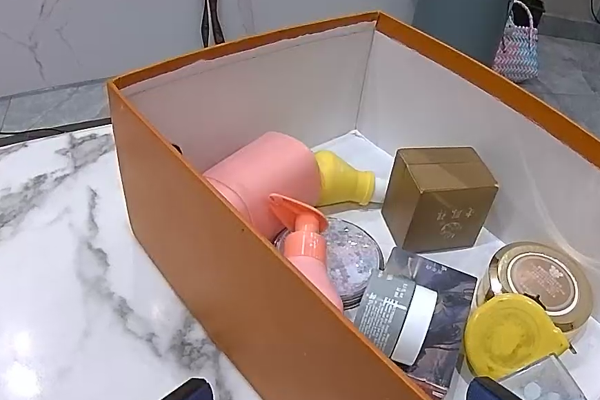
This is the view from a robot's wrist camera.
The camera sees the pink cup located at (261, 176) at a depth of 12 inches.
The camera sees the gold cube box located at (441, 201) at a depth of 12 inches.
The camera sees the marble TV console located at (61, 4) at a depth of 38 inches.
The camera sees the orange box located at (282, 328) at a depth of 8 inches.
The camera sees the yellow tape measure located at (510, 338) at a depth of 10 inches.
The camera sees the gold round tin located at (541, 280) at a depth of 12 inches.
